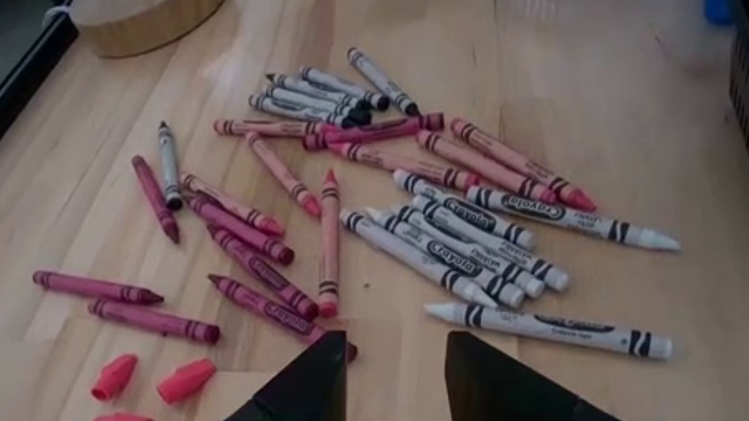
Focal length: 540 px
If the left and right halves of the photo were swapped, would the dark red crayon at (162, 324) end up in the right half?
Yes
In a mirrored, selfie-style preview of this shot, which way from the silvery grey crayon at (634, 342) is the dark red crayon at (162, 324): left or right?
Right
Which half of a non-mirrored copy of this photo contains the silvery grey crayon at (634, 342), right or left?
Right
